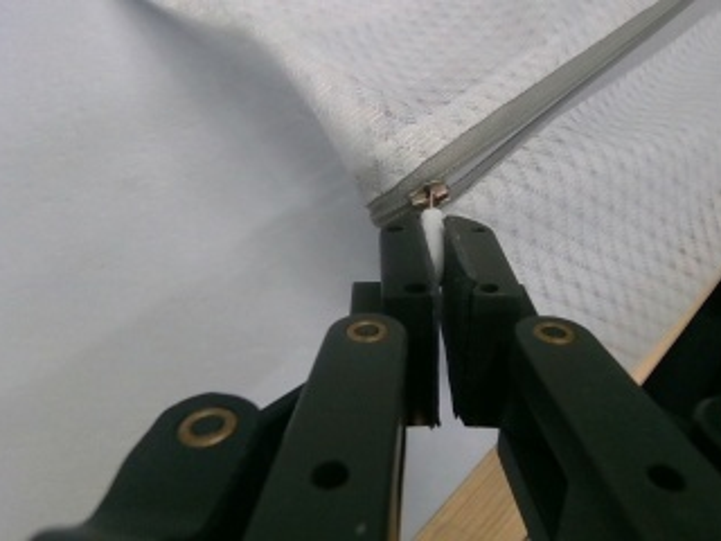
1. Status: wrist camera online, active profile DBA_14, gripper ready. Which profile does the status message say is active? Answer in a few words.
Profile DBA_14
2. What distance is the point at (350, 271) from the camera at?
15.2 cm
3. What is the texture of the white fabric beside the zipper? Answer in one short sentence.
It has a mesh texture with many tiny holes.
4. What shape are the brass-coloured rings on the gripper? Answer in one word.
Round
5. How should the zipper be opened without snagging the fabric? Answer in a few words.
Pull the tab gently along the zipper.
